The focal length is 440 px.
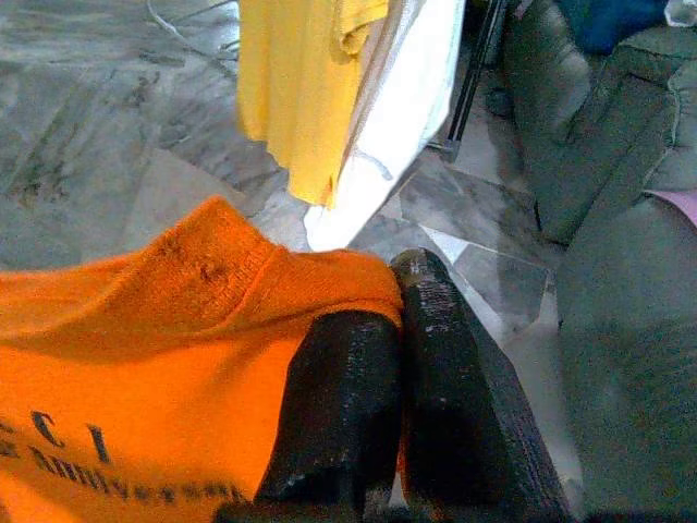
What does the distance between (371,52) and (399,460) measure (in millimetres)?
788

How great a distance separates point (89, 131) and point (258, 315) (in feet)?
4.669

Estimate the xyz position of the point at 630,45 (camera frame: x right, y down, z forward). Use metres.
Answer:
(0.550, -0.420, 0.870)

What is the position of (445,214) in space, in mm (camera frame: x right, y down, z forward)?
(262, -120, 1221)

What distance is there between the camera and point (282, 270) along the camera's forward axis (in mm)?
74

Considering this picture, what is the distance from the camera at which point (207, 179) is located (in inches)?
46.41

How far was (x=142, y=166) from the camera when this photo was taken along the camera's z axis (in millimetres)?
1174

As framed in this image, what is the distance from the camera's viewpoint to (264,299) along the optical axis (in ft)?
0.242

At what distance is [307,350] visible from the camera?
67mm

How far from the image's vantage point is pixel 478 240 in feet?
3.844

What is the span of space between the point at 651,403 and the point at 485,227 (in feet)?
2.242

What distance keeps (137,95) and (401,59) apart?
1.041 metres

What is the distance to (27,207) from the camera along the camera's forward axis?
3.365ft

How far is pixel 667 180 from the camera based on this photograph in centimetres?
69.2

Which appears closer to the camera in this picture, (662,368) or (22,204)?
(662,368)

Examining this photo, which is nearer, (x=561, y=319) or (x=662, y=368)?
(x=662, y=368)

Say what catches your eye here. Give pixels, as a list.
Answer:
- orange cloth [130, 371]

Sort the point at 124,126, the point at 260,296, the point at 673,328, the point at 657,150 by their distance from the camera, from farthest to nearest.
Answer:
the point at 124,126, the point at 657,150, the point at 673,328, the point at 260,296
